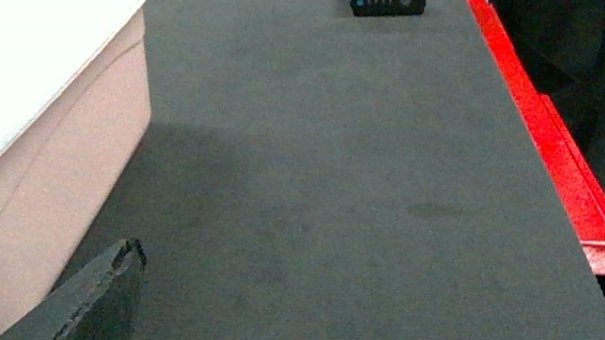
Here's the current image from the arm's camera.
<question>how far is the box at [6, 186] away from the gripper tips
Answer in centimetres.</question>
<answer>I'd put it at 24.5 cm.</answer>
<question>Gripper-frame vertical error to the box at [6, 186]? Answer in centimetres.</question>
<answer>Go 9.8 cm down.</answer>
